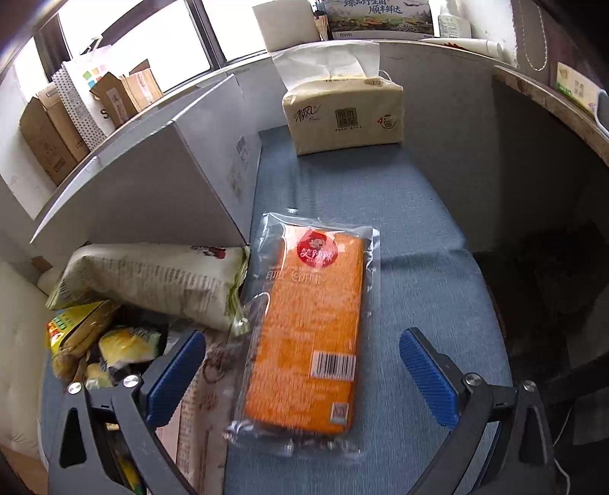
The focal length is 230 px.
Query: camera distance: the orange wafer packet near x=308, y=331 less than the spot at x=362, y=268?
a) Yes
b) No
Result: a)
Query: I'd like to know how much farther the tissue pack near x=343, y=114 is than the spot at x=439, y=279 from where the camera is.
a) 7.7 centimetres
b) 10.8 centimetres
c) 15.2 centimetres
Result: a)
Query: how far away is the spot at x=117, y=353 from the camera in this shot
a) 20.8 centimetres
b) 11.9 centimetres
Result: b)
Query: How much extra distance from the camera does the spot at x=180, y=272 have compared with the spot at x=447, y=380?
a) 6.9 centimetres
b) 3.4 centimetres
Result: a)
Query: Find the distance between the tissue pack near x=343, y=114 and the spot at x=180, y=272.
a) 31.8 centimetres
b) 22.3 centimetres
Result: b)
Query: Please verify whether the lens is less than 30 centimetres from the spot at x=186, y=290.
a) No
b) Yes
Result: b)
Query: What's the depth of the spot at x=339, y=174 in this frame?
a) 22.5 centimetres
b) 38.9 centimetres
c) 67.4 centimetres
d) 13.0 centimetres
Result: a)
